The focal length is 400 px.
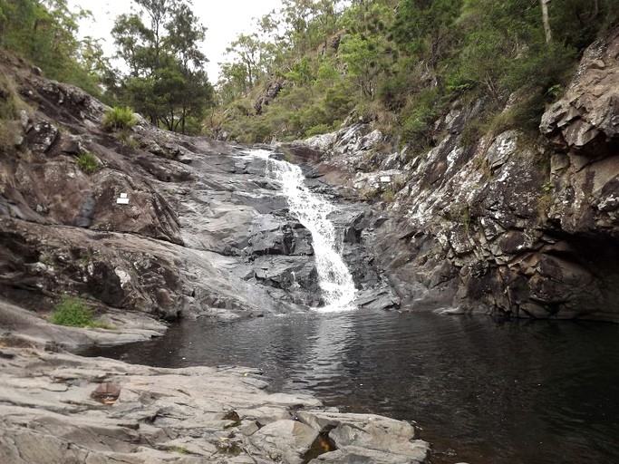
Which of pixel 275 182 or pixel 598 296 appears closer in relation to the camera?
pixel 598 296

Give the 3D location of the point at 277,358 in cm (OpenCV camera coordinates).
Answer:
(-87, 348, 1099)

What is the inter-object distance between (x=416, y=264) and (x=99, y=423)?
17.9 metres

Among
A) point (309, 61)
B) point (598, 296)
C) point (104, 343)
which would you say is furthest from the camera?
point (309, 61)

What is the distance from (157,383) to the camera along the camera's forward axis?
7285 mm

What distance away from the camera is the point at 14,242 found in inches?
521

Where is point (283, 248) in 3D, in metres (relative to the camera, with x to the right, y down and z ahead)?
(-1.54, 0.98, 23.42)

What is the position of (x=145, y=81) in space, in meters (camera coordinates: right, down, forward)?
(-13.56, -12.48, 33.06)

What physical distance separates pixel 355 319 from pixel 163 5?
3393cm

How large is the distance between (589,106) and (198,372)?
13695 mm

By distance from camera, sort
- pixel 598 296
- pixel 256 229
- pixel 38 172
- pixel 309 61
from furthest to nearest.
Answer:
1. pixel 309 61
2. pixel 256 229
3. pixel 38 172
4. pixel 598 296

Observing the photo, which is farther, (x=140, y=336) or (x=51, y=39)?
(x=51, y=39)

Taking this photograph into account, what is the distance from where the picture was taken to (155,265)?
1669cm

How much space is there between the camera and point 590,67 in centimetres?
1384

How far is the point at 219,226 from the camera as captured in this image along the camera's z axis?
78.5ft

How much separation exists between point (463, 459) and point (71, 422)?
5088mm

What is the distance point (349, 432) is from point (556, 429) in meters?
3.52

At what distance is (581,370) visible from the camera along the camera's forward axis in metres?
9.30

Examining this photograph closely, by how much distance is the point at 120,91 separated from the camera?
33531 millimetres

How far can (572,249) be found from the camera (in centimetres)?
1475

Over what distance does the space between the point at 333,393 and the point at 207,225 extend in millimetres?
17106

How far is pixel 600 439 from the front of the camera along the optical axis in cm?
615

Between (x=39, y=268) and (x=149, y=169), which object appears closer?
(x=39, y=268)
